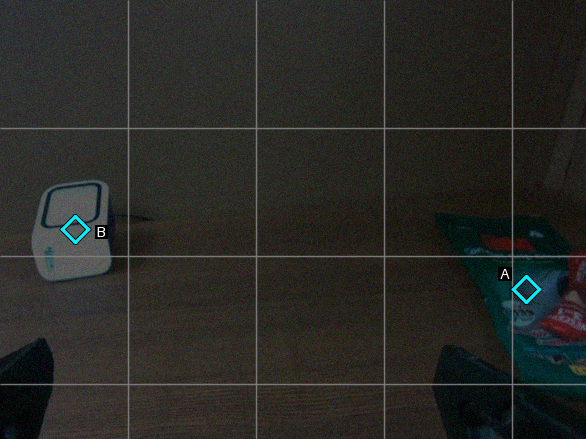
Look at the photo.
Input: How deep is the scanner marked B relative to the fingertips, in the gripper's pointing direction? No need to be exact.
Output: Around 36cm to go.
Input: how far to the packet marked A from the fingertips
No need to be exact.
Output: It's 42cm.
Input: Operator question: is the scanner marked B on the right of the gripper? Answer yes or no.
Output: No
